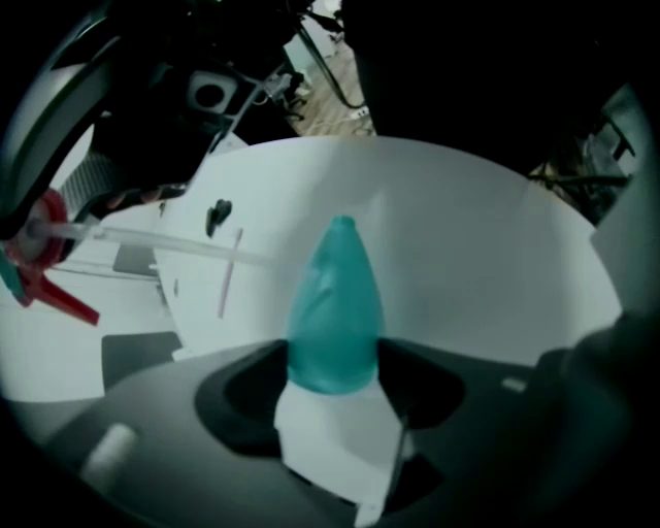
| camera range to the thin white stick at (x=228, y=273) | 0.254m |
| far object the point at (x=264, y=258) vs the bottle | the point at (x=264, y=258) |
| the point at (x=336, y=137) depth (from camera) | 0.203m |
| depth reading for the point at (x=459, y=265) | 0.130m |
